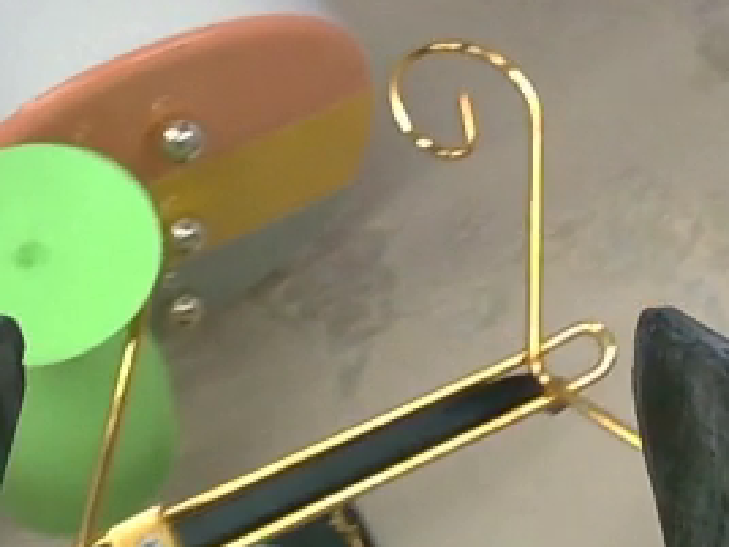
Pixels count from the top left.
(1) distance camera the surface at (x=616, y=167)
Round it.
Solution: approx. 73 centimeters
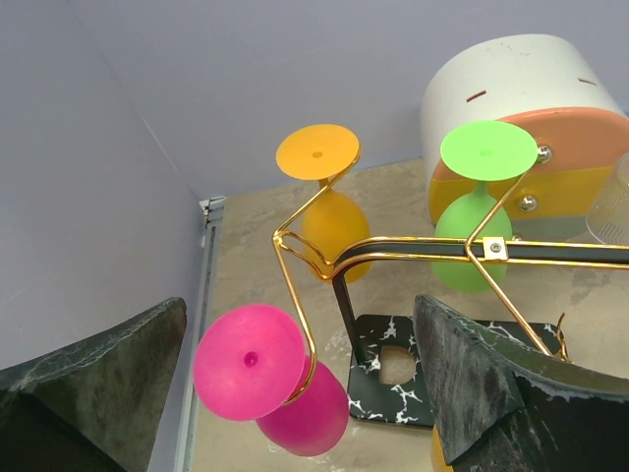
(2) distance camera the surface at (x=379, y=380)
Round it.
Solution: approx. 49 centimeters
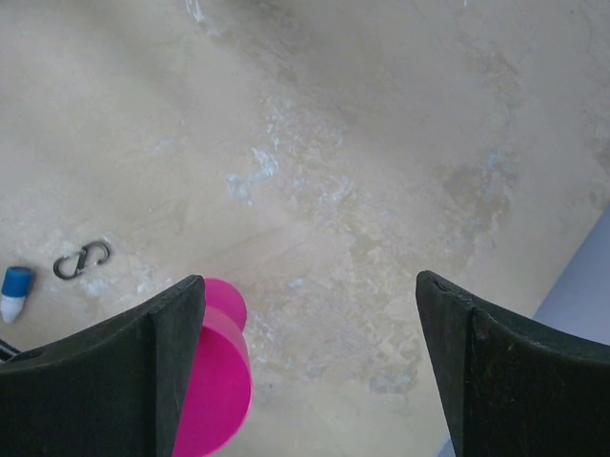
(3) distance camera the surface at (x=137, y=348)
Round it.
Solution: approx. 9 centimeters
